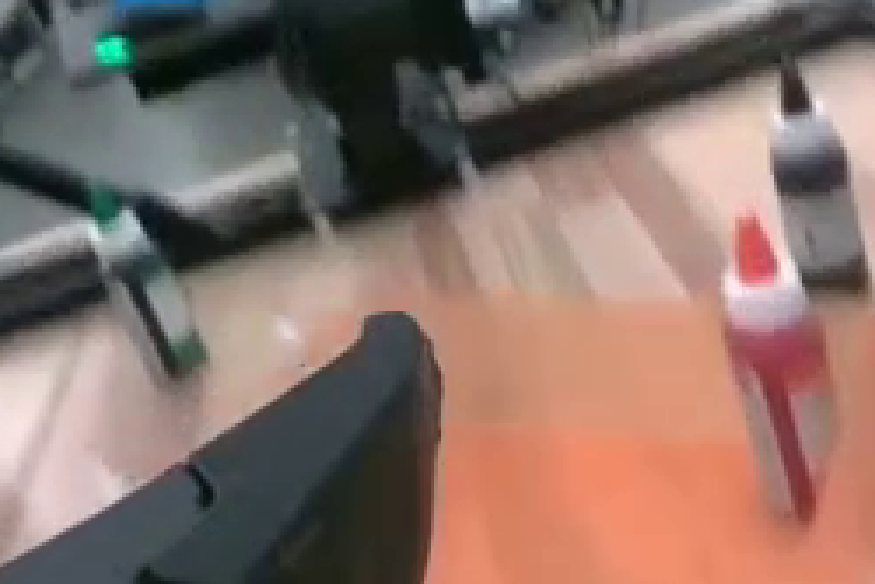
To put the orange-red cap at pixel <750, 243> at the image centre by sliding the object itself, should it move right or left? left
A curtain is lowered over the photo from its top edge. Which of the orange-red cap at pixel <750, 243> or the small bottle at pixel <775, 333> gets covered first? the orange-red cap
